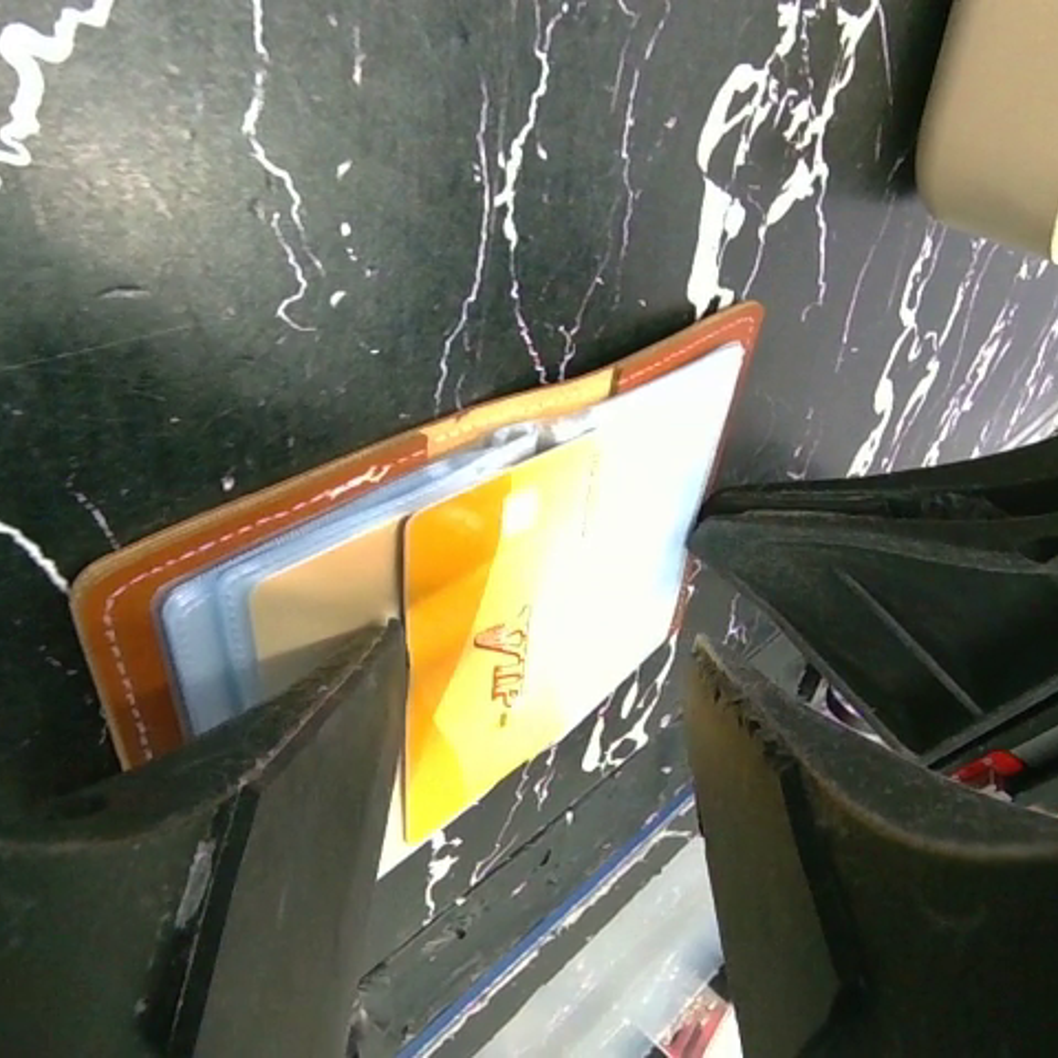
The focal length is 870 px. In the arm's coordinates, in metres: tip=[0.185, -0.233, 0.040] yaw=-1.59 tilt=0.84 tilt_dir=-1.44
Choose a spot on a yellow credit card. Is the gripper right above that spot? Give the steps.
Yellow credit card: at (492, 552)
Where the gripper would land: (465, 592)
Offset right in the picture ≈ 0.007 m
Offset up in the picture ≈ 0.005 m
Picture right, in the arm's axes = (cos(yaw), sin(yaw)) = (cos(-1.59), sin(-1.59)) = (-0.019, -1.000)
Picture up, in the arm's axes = (-sin(yaw), cos(yaw)) = (1.000, -0.019)
Move = offset right · picture right + offset up · picture up = 0.007 · (-0.019, -1.000) + 0.005 · (1.000, -0.019) = (0.005, -0.007) m
New position = tip + move = (0.185, -0.233) + (0.005, -0.007) = (0.190, -0.240) m
Length of the move = √(0.005² + (-0.007)²) = 0.009 m
Lined up (within 0.02 m)? 0.009 < 0.02, so yes
